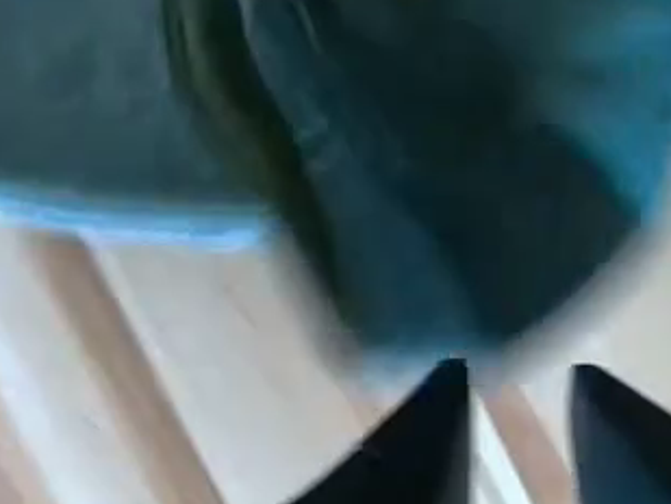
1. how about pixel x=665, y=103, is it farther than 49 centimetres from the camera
No
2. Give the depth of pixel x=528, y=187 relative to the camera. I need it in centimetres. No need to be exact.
21 centimetres
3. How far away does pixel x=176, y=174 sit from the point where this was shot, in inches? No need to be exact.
8 inches
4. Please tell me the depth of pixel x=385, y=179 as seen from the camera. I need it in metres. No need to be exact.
0.21 metres
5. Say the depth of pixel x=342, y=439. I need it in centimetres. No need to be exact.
23 centimetres
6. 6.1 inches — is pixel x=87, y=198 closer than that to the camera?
No
